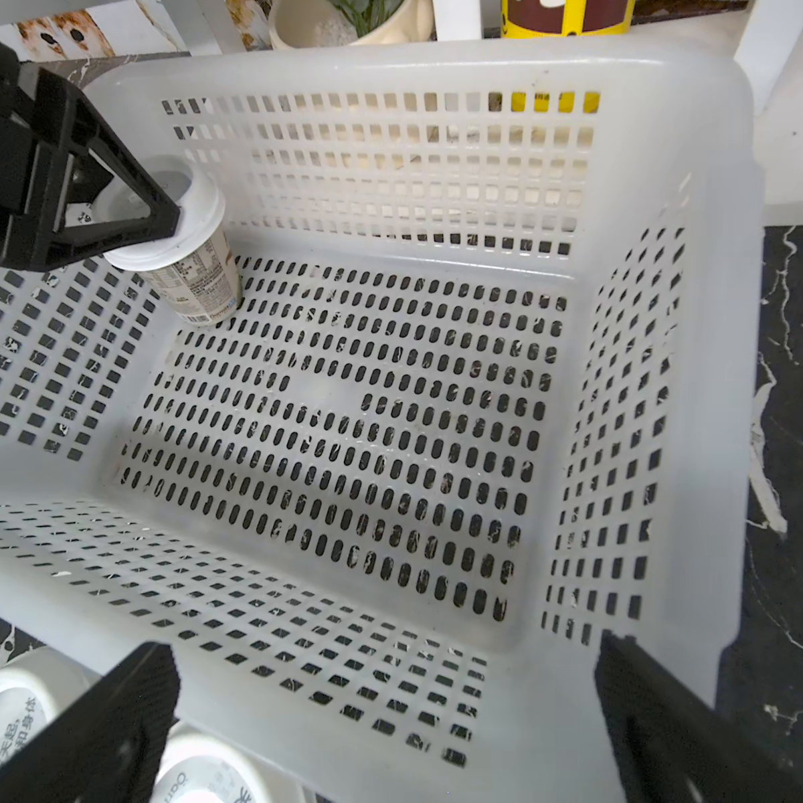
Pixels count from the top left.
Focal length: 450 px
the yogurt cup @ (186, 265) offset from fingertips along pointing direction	0.21 meters.
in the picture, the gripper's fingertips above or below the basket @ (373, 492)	Below.
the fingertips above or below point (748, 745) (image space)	Above.
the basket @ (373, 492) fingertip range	0.16 meters.
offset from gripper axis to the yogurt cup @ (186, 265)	Left by 0.12 meters, then up by 0.04 meters.
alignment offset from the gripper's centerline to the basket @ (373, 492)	Left by 0.01 meters, then down by 0.06 meters.
